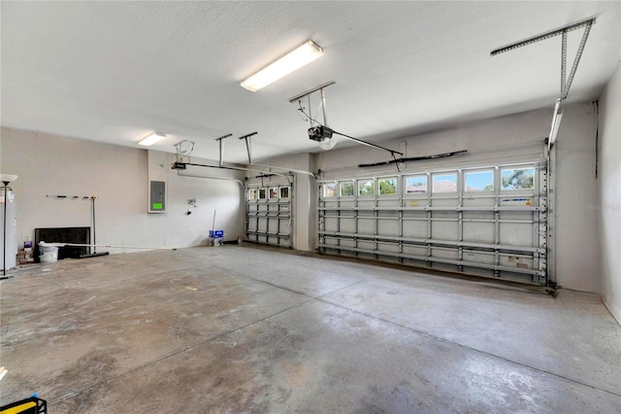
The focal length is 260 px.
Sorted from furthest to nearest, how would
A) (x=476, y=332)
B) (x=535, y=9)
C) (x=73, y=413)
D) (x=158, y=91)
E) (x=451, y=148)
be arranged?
(x=451, y=148) > (x=158, y=91) > (x=476, y=332) > (x=535, y=9) > (x=73, y=413)

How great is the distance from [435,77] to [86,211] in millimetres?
8071

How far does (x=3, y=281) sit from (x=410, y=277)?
6958mm

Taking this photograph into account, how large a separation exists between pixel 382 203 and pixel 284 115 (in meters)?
3.27

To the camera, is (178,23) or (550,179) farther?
(550,179)

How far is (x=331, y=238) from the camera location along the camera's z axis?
739 cm

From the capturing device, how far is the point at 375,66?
292 centimetres

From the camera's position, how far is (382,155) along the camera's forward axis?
630cm

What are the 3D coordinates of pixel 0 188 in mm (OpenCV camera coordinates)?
(-5758, -351, 4770)

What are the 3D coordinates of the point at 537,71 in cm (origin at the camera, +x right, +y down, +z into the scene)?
(265, -158, 300)

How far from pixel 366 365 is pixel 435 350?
692mm

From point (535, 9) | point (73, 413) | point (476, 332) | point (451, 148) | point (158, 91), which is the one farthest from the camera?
point (451, 148)

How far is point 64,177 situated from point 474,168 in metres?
9.12

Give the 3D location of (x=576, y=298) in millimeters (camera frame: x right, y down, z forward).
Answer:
(3695, 1272, 3562)

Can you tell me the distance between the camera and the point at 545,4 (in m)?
2.01

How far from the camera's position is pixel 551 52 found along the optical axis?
2633 mm

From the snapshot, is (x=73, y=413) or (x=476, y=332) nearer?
(x=73, y=413)

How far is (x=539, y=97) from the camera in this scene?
12.1ft

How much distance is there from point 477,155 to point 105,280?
7.04 m

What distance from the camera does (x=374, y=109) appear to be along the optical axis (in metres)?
4.17

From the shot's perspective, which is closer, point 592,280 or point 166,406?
point 166,406

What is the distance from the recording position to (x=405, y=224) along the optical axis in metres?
5.93

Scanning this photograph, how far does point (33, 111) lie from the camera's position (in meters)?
4.36
